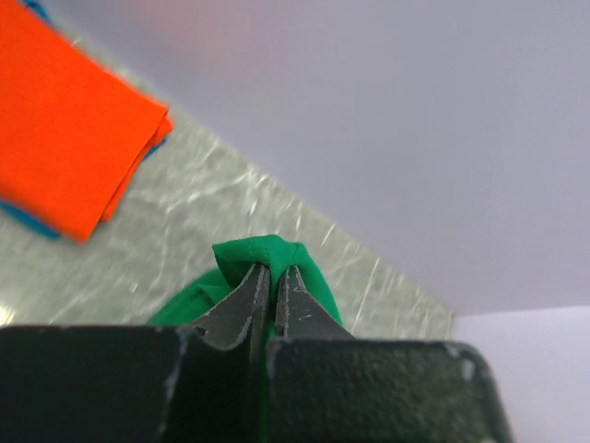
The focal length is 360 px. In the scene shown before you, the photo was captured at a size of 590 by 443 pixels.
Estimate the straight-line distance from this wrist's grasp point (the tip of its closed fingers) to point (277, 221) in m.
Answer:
0.48

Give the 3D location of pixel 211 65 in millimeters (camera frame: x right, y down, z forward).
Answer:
(-108, -208, 470)

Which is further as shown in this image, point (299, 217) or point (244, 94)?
point (299, 217)

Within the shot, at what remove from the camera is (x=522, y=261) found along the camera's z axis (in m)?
0.68

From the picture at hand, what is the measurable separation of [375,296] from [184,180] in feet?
1.50

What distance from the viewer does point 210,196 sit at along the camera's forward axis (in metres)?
0.55

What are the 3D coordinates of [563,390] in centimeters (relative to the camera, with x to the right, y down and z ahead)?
(55.3, 34.2, 73.2)

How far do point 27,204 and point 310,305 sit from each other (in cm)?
38.1

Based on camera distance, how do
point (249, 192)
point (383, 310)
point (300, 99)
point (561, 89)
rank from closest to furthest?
point (561, 89) → point (300, 99) → point (249, 192) → point (383, 310)

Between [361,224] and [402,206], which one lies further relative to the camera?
[361,224]

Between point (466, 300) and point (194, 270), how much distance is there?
68.6 centimetres

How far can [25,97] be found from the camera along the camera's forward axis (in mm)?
375

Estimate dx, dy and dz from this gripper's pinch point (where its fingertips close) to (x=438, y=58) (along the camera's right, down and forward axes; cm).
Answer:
(16.3, -19.7, 23.9)

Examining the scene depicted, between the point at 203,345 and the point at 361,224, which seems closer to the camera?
the point at 203,345

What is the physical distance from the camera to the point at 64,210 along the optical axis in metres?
0.37

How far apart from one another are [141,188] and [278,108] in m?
0.22

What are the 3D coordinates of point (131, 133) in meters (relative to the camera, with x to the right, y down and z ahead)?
(-0.199, -0.111, 0.439)

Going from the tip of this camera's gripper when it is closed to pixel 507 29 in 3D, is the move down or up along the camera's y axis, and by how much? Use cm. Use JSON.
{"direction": "up", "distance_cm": 20.6}

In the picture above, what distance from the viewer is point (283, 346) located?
0.03 m

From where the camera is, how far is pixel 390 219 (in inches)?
26.17

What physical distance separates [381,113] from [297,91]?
4.45 inches

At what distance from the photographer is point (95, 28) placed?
1.537ft

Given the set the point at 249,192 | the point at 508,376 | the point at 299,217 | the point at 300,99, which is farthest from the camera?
the point at 508,376

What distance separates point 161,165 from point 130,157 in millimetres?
80

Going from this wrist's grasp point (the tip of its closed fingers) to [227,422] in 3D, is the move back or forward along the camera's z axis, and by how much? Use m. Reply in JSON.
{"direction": "back", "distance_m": 0.091}

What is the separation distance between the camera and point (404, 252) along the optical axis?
75.4cm

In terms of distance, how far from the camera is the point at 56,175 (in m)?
0.38
